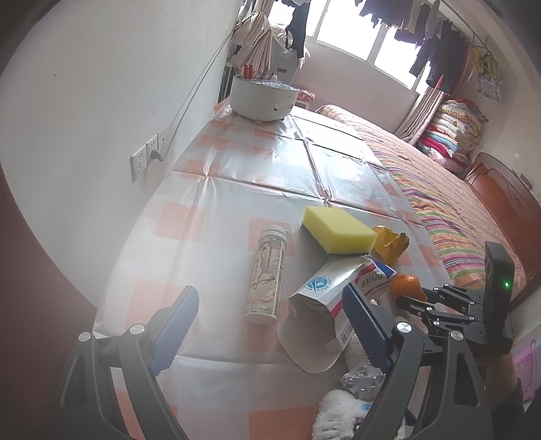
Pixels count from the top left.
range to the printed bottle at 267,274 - 7.3 in
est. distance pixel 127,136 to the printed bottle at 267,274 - 20.4 in
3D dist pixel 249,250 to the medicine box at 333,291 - 4.2 in
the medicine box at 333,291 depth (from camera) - 6.4 in
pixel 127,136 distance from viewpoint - 16.1 in
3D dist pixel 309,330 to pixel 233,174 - 10.1 in
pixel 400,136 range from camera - 89.5 in
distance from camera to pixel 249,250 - 9.2 in
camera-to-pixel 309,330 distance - 6.4 in
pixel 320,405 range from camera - 5.0 in
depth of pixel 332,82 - 78.2 in
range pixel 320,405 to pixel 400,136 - 123.6 in
